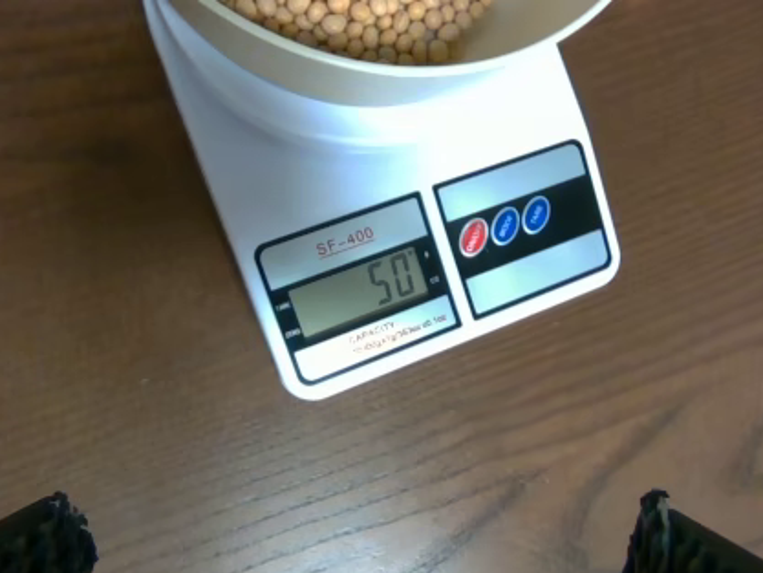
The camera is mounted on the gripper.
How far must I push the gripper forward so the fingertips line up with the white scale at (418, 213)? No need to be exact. 15 centimeters
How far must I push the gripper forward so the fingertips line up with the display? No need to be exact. 14 centimeters
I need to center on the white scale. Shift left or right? right
